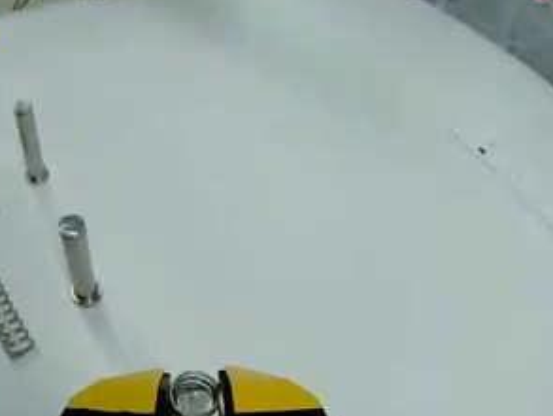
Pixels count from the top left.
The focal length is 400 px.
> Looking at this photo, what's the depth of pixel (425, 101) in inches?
about 17.9 in
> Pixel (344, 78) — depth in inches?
about 17.2 in
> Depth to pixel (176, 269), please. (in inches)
about 8.4 in
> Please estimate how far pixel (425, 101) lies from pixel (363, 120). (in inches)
about 5.2 in
